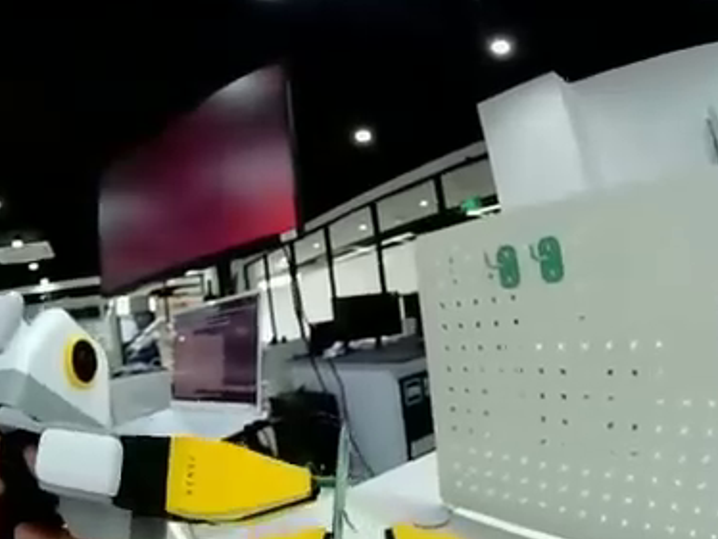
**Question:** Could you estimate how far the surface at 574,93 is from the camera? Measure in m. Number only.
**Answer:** 2.532

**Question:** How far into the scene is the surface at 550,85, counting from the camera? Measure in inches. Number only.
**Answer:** 95.6

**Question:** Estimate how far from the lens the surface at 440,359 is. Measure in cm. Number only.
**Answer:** 49.0

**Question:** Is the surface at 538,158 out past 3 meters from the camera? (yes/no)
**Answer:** No

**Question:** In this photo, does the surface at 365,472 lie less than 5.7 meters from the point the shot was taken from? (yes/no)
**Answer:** Yes

